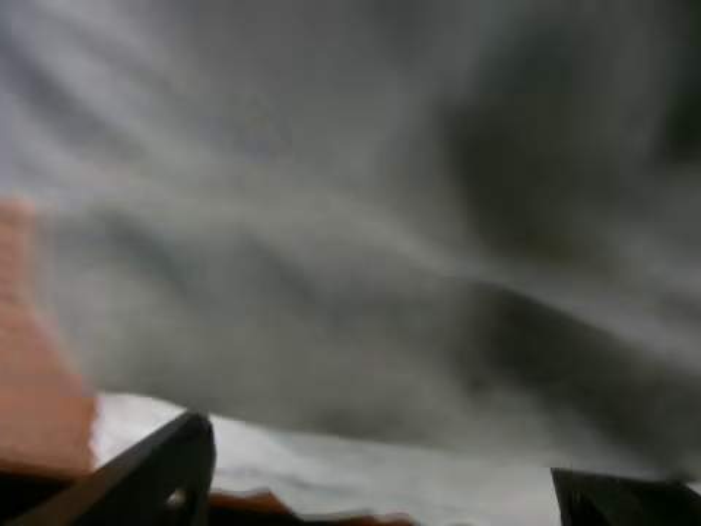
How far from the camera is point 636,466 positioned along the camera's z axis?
0.224 ft

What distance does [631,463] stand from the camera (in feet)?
0.225

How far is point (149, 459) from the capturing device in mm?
74

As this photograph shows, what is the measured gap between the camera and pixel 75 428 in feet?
0.443

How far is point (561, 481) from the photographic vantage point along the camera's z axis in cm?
8.7

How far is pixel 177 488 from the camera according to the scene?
8.2 centimetres

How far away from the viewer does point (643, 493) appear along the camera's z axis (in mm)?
60

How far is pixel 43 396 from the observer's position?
0.118 meters

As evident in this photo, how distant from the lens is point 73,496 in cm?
6.4
